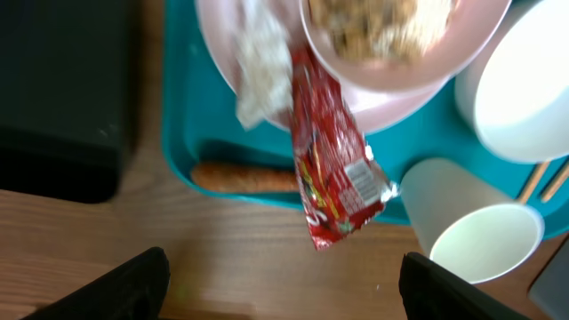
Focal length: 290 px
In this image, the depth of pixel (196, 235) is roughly 11.5 in.
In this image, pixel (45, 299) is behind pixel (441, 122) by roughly 3.2 in.
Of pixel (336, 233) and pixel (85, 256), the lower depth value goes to pixel (336, 233).
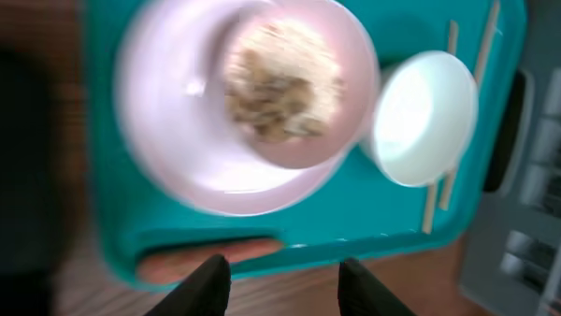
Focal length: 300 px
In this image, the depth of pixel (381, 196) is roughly 13.0 in.
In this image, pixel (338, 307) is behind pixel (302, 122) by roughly 4.4 in.
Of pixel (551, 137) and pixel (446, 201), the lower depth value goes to pixel (551, 137).
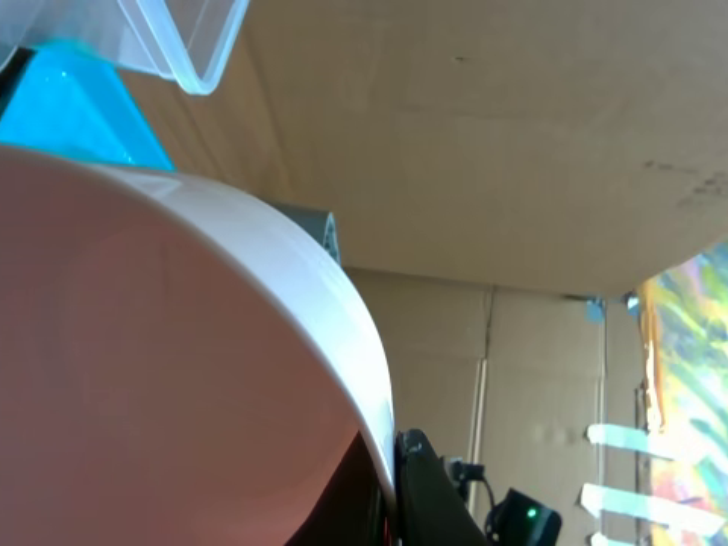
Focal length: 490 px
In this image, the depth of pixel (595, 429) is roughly 43.8 in.
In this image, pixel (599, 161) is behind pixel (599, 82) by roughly 5.3 in.
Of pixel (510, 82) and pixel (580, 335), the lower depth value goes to pixel (510, 82).
